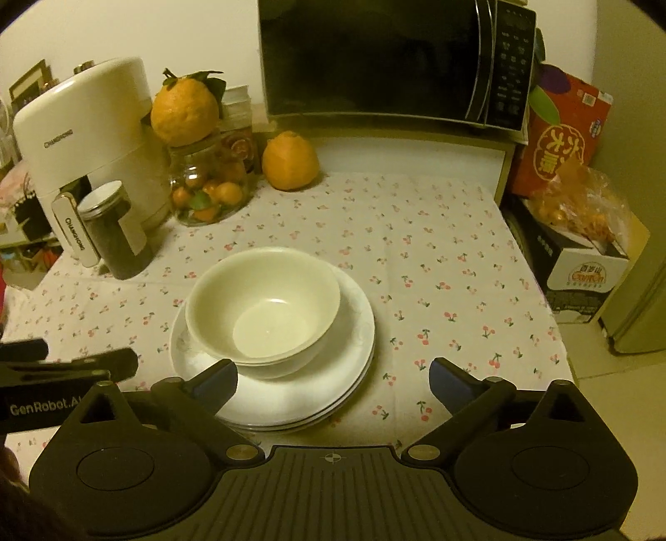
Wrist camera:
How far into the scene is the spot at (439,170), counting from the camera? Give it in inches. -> The camera is 21.1 in from the spot at (439,170).
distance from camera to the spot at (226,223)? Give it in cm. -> About 42.1 cm.
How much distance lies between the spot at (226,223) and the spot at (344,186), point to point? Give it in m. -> 0.203 m or so.
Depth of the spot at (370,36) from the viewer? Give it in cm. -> About 34.1 cm from the camera.
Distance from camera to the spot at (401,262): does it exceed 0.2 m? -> Yes
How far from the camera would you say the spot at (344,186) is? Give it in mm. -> 497 mm from the camera.
